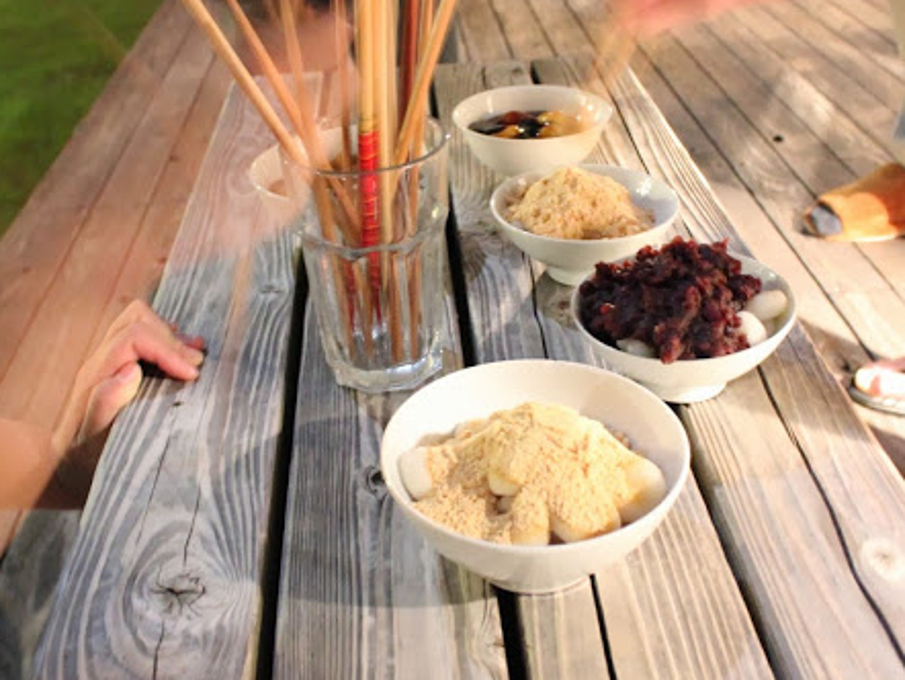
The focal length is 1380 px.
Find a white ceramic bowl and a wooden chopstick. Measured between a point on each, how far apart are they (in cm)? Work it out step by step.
White ceramic bowl: at (504, 396), depth: about 72.4 cm
Wooden chopstick: at (340, 44), depth: about 69.3 cm
Gap across the image: about 19.7 cm
Depth gap = 72.4 - 69.3 = 3.1 cm
Distance = sqrt(gap across the image^2 + depth gap^2) = sqrt(19.7^2 + 3.1^2) = 19.9 cm
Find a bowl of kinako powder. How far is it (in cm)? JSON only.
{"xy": [533, 470], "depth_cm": 65.1}
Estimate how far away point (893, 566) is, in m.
0.67
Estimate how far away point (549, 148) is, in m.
0.97
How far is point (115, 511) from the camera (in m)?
0.71
